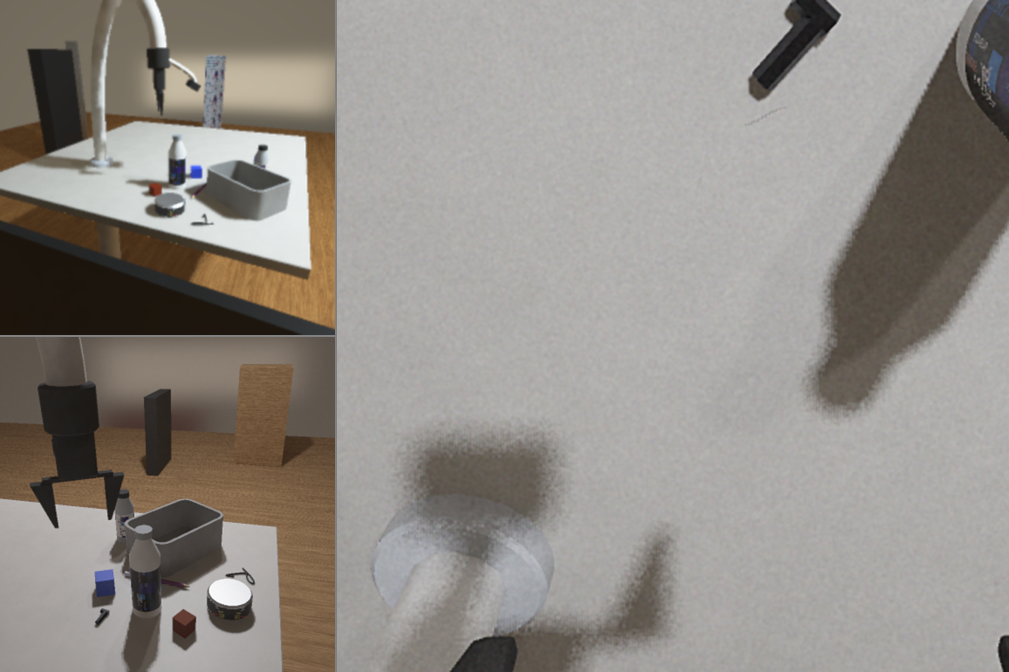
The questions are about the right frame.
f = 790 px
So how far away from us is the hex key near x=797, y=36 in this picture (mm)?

272 millimeters.

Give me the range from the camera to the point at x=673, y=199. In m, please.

The point at x=673, y=199 sits about 0.318 meters away.

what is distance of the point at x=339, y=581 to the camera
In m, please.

0.455 meters or so.

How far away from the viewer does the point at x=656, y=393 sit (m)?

It's 0.369 meters away.

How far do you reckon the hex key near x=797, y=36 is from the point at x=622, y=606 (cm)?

Approximately 31.8 centimeters.

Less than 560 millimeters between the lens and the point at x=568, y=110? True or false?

True.

